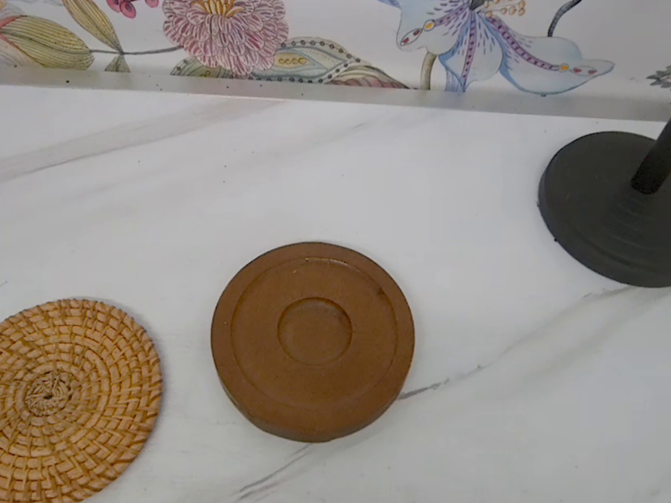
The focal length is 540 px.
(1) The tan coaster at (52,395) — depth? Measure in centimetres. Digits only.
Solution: 27.3
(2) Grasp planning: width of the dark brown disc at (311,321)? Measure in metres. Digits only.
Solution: 0.108
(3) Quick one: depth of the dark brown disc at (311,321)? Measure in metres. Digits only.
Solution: 0.299
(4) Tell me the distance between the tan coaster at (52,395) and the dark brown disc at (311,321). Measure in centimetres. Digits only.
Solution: 13.6
